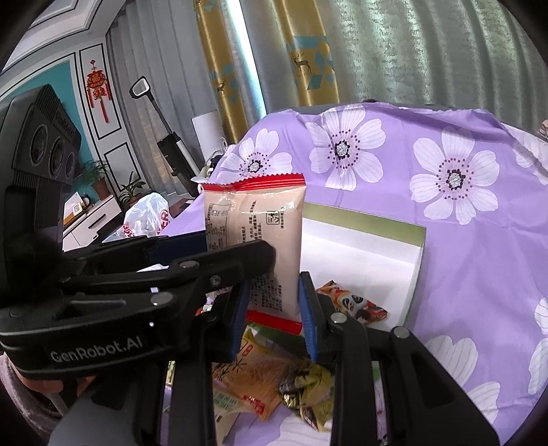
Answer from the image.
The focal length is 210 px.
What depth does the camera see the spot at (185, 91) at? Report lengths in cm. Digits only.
116.7

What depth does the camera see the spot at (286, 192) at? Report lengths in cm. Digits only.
11.0

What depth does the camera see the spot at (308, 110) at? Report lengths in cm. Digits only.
55.3

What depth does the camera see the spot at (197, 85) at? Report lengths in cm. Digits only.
110.6

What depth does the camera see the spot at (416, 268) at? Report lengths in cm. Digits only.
22.3

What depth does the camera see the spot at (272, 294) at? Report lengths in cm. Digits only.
11.5

